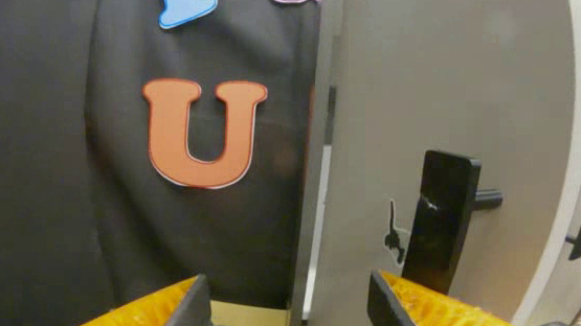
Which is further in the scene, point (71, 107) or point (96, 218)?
point (96, 218)

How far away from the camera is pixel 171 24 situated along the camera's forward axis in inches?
31.91

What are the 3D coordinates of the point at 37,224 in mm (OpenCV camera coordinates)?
(-612, 187, 631)

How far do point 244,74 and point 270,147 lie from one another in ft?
0.756

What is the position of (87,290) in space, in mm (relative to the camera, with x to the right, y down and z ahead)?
(-596, 447, 793)

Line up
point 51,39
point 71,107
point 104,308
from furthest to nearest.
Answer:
point 104,308, point 71,107, point 51,39

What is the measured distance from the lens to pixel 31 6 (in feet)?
1.701

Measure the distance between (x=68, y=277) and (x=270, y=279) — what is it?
591mm

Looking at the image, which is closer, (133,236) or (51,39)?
(51,39)

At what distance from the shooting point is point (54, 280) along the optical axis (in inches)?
26.38

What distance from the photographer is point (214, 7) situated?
2.651ft

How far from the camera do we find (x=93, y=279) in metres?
0.829

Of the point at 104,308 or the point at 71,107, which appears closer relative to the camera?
the point at 71,107

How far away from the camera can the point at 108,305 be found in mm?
878

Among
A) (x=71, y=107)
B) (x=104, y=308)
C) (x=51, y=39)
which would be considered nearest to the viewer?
(x=51, y=39)

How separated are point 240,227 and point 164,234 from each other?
23.1cm

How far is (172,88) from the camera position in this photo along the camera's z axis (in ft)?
2.735

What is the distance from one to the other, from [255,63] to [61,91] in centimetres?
53.0

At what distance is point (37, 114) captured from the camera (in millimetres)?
620

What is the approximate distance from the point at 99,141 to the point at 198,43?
42.6 centimetres

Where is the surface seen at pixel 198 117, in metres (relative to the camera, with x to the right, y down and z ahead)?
(-0.245, -0.134, 0.856)

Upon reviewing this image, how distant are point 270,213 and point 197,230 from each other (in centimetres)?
22.0

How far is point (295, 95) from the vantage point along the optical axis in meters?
0.858
